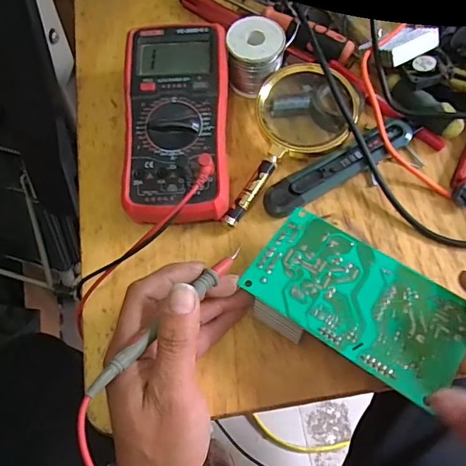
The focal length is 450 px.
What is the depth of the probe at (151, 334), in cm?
28.6
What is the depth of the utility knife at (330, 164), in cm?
39.9
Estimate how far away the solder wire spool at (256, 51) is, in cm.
42.2
